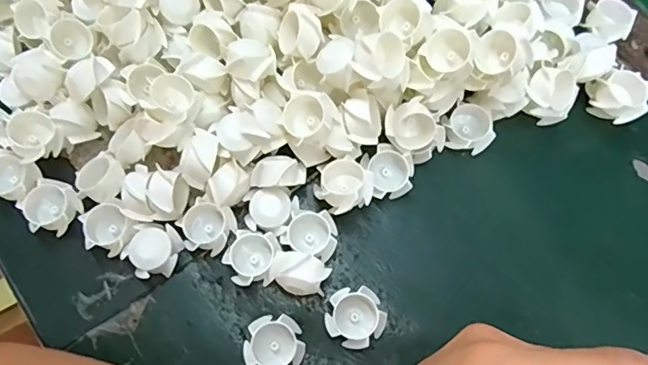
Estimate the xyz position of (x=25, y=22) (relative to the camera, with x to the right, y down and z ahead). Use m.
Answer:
(-0.196, -0.105, 0.339)

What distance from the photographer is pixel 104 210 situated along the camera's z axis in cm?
30.6

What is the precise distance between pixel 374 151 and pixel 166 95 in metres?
0.126

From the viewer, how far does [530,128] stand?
332mm

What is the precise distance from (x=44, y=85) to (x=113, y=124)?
0.045 meters

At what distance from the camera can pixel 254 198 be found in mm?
305

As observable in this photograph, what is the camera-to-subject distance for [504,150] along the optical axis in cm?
32.8

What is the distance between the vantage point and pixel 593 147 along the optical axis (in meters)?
0.330

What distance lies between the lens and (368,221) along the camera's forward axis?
0.318 metres

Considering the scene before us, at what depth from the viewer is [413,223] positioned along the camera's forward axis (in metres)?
0.315

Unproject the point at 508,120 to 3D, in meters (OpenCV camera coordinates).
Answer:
(0.118, -0.040, 0.330)

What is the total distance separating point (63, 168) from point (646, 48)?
0.396 metres

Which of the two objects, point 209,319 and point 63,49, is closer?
point 209,319

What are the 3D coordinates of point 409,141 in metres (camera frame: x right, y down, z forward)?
(0.051, -0.025, 0.309)

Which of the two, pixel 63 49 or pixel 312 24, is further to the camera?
pixel 63 49

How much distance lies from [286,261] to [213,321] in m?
0.058

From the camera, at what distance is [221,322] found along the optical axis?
296 mm

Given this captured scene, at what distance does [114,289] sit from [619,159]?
320 mm

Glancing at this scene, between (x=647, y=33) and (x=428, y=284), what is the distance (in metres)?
0.237

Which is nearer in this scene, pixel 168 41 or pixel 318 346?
pixel 318 346

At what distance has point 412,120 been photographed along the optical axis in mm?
312
